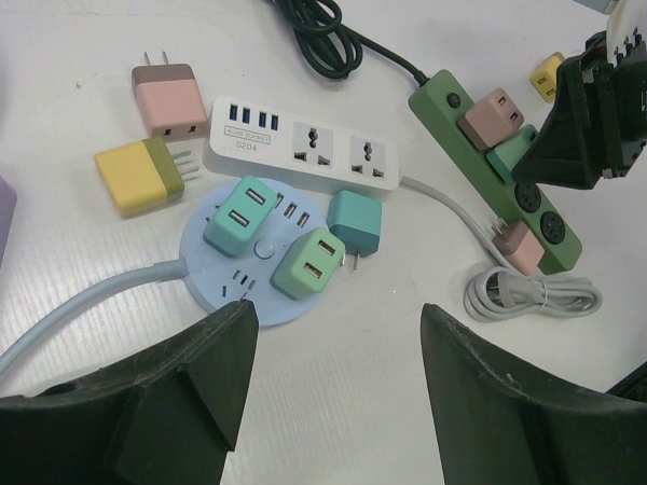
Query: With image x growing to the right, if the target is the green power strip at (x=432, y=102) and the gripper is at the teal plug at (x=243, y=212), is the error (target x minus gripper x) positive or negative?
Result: positive
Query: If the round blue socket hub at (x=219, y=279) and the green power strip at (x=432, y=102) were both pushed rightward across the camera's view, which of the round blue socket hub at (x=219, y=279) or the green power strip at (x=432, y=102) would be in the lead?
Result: the green power strip
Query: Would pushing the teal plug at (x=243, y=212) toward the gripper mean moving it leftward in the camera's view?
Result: no
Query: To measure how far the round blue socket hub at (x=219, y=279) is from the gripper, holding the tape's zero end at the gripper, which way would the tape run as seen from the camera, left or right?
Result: left
